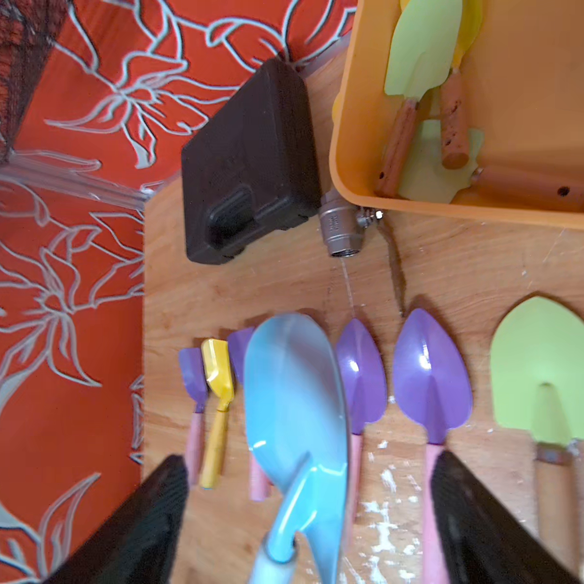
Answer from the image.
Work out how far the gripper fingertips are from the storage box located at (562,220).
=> Approximately 198 millimeters.
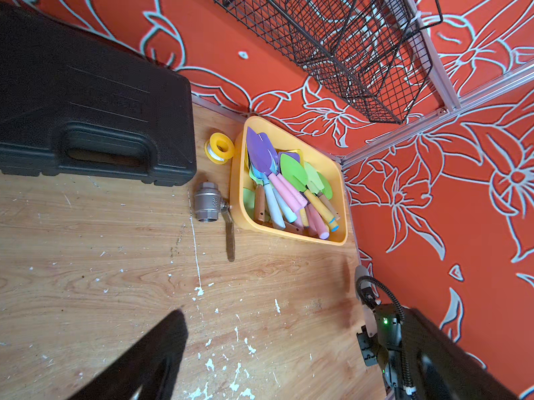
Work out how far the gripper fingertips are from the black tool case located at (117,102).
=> Approximately 379 millimeters.
